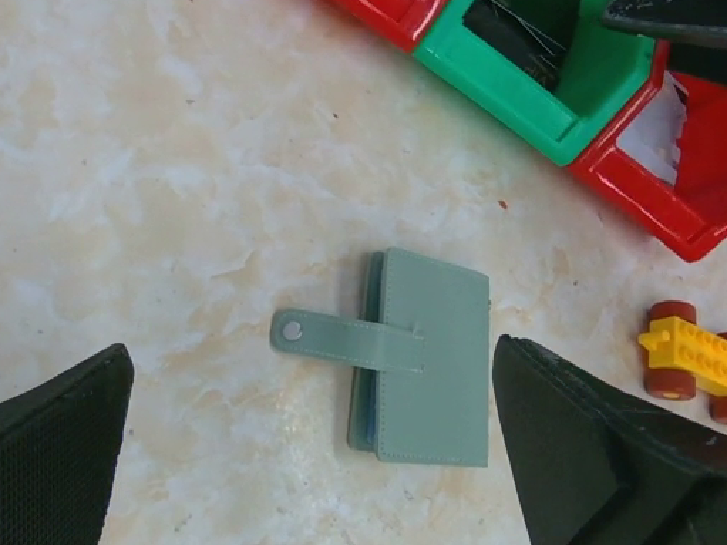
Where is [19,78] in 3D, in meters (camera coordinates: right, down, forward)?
(-0.158, -0.089, 0.270)

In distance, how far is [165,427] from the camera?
263 mm

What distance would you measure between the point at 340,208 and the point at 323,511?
0.155 metres

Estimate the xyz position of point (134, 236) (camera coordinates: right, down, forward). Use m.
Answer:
(-0.106, -0.016, 0.278)

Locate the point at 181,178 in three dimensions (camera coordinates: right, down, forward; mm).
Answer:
(-89, -46, 296)

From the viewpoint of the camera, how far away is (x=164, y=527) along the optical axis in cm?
25.3

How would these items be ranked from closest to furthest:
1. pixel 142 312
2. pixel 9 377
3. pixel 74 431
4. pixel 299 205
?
pixel 74 431 → pixel 9 377 → pixel 142 312 → pixel 299 205

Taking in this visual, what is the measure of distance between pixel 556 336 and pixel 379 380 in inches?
5.67

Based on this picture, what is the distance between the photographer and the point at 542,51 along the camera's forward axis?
0.430 m

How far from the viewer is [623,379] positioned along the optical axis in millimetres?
407

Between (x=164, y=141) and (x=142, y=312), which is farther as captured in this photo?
(x=164, y=141)

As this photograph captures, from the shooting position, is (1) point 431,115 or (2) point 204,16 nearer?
(2) point 204,16

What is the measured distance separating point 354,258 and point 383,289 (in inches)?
1.16

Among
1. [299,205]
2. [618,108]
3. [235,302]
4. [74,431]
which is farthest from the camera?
[618,108]

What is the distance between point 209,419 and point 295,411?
42mm

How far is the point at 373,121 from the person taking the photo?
362mm

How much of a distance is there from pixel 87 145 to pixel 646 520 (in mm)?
272

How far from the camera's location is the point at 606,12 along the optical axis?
13.39 inches

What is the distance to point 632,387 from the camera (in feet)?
1.340

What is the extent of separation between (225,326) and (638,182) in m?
0.275

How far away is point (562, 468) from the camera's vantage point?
0.344 feet

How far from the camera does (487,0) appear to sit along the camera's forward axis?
414 mm

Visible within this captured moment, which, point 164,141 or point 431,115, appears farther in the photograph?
point 431,115
